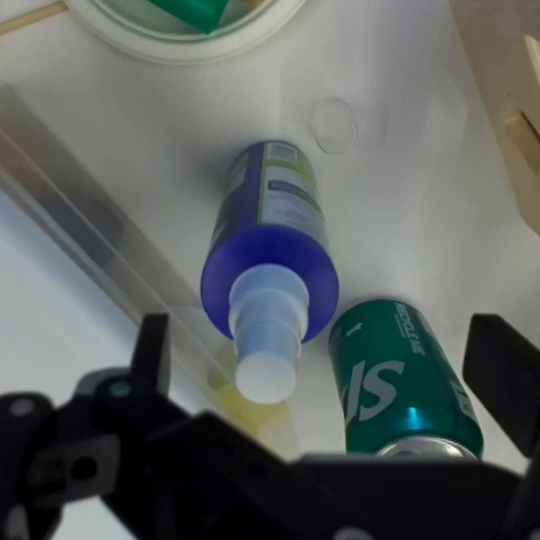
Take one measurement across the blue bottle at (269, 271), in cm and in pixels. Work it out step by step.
Real span ≈ 4.7 cm
Endpoints: (201, 288), (329, 258)
Span in pixels = √((329 - 201)² + (288 - 258)²) = 131 px
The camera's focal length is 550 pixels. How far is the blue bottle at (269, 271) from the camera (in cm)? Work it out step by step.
Depth = focal length × real span / span in pixels = 550 × 4.7 / 131 = 19.7 cm
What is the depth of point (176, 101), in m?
0.31
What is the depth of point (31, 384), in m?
0.24
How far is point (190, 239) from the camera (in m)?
0.35
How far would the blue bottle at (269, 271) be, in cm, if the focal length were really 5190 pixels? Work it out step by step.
Depth = focal length × real span / span in pixels = 5190 × 4.7 / 131 = 186.2 cm
